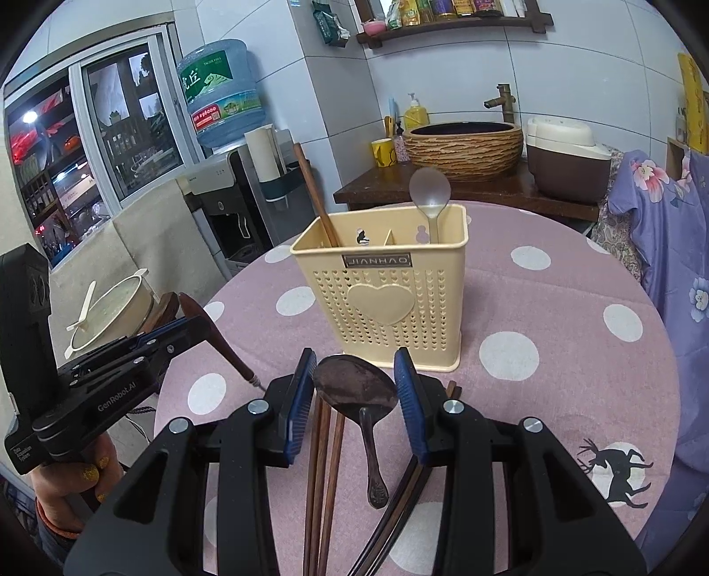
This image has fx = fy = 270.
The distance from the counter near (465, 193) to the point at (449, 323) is 52 centimetres.
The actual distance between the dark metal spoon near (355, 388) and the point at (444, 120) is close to 112 centimetres.
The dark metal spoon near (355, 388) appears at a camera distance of 11 centimetres.
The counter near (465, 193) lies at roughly 62 centimetres from the camera.
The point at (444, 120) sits 90 centimetres from the camera.
